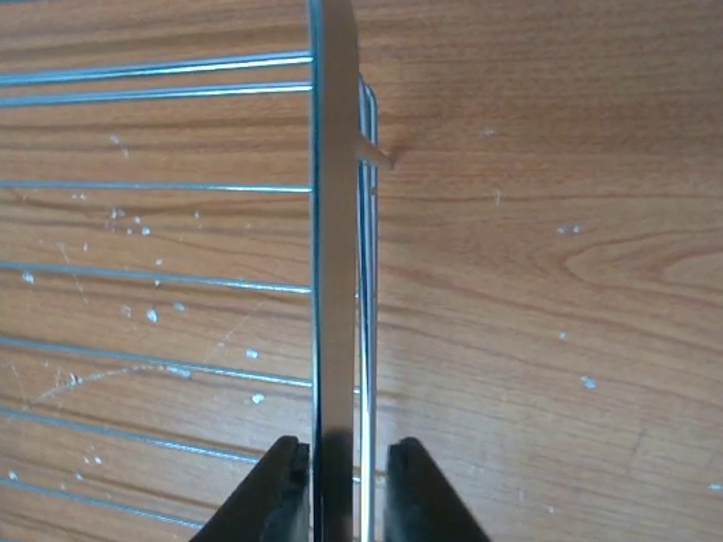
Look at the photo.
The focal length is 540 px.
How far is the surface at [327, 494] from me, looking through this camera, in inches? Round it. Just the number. 3
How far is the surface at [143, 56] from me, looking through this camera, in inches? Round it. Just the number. 8
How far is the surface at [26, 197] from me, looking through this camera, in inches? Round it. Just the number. 9
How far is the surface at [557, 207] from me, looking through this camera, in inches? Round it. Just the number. 6
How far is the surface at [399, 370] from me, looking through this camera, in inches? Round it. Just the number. 7
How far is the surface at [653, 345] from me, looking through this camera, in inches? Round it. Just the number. 6
